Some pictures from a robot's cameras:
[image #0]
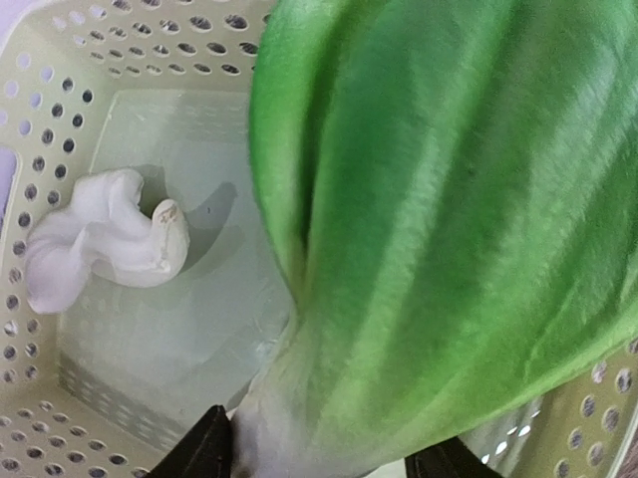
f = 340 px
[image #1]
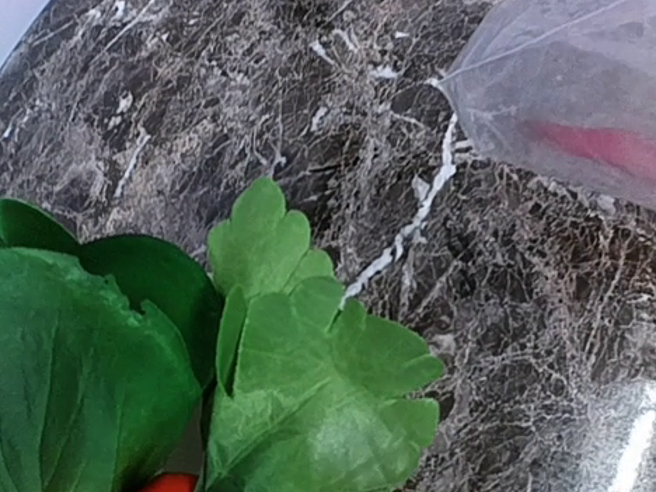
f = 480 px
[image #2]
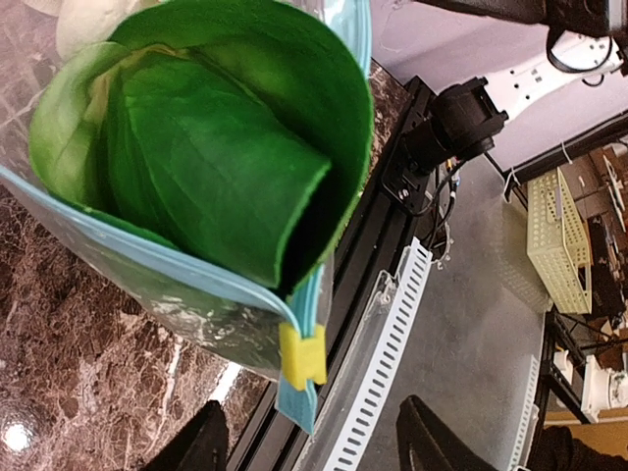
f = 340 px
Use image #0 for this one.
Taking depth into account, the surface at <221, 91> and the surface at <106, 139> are 77 mm apart.
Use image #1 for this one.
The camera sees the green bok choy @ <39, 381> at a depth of 94 mm.
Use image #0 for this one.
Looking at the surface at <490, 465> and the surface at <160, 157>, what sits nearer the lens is the surface at <490, 465>.
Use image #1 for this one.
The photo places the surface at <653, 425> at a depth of 176 mm.
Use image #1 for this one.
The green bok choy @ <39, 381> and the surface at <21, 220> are 59 mm apart.
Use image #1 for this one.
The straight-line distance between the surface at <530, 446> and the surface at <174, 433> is 149 mm.
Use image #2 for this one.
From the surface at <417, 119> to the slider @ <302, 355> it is 505 mm.
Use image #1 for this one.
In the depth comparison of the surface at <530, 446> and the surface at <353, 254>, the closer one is the surface at <530, 446>.
